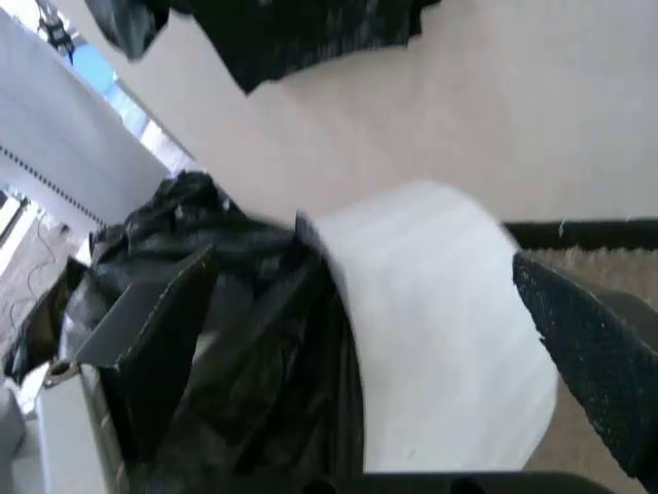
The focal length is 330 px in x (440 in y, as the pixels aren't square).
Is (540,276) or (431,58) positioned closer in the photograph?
(540,276)

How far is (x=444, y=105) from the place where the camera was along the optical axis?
18.47 inches

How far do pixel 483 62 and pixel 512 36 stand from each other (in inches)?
1.54

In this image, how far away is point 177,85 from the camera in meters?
0.686

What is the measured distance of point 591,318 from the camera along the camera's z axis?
85 millimetres

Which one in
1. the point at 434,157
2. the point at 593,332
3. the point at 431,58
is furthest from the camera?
the point at 434,157

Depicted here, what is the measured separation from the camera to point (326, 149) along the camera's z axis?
0.645m

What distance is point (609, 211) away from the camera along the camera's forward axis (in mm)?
480

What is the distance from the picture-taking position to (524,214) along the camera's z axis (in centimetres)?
55.4

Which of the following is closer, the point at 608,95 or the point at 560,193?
the point at 608,95

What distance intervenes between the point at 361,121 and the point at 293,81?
4.89 inches

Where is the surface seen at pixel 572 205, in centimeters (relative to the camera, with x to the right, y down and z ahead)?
(38.2, -5.1, 50.0)

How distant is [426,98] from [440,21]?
0.308 ft

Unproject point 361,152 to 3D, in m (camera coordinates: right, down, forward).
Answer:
(0.071, -0.134, 0.611)

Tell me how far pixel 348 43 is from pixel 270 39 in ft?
0.357

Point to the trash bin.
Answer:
(432, 329)

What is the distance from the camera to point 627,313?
0.078m

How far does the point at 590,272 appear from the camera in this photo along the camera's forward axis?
0.521m
